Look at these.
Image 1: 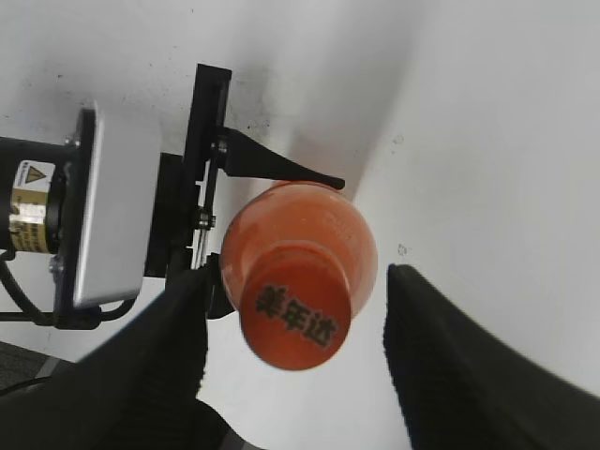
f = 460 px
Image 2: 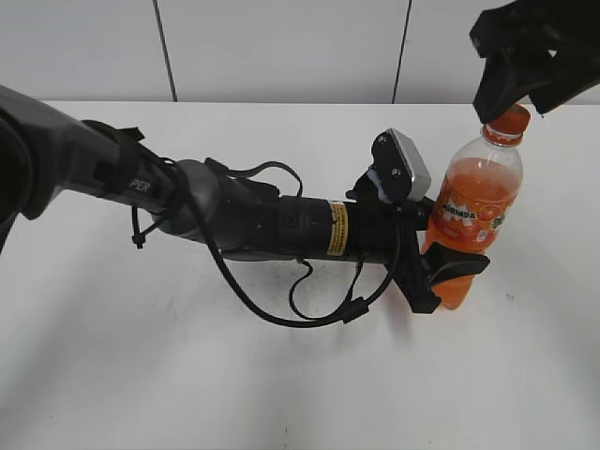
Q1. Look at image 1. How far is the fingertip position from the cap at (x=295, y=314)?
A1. Around 0.6 inches.

